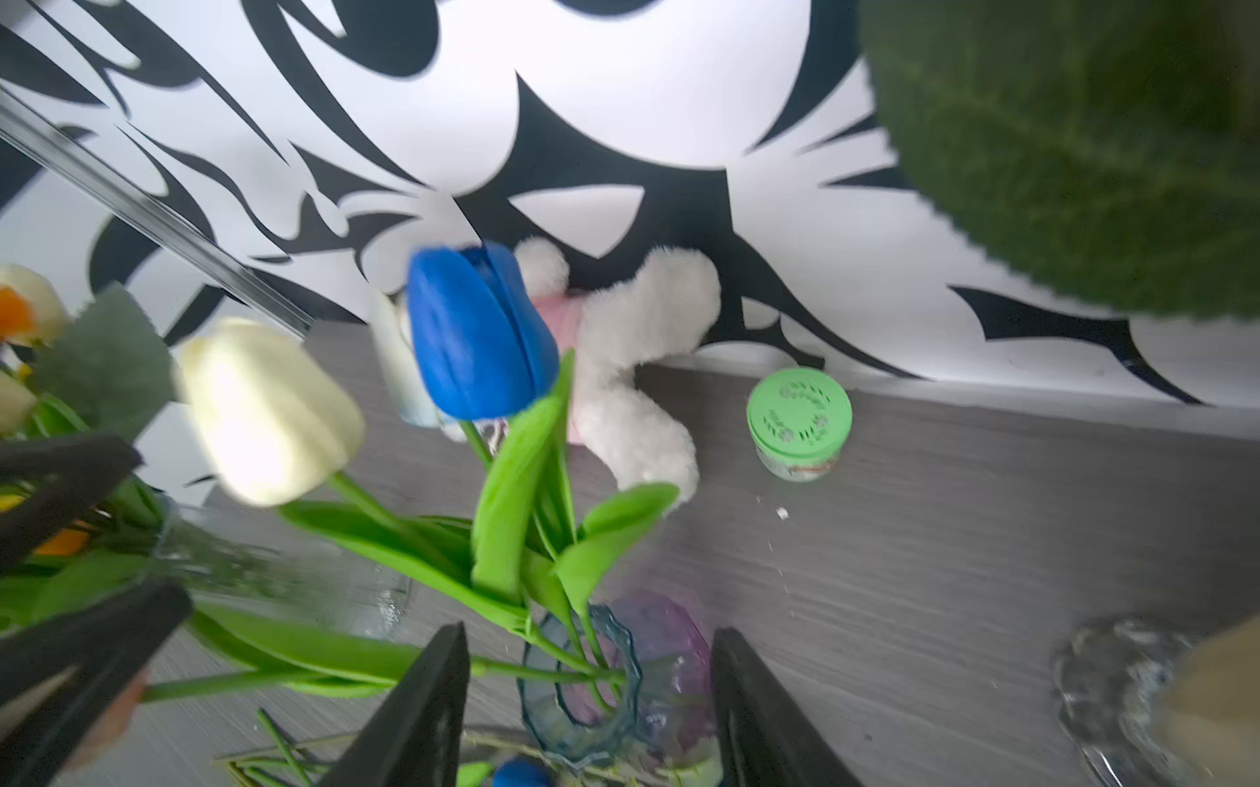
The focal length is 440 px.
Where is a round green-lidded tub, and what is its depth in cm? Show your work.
Position in the image: (798, 403)
Edges: (753, 440), (851, 407)
Apparent size = sqrt((851 - 753)^2 + (440 - 407)^2) = 103 px
Real size ≈ 6.8 cm
Depth = focal length * real size / apparent size = 440 * 6.8 / 103 = 29.0 cm
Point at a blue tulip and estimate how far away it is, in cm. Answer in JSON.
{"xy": [483, 342], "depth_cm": 9.8}
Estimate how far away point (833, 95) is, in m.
0.21
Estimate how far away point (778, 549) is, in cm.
32.4
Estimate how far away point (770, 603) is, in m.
0.31
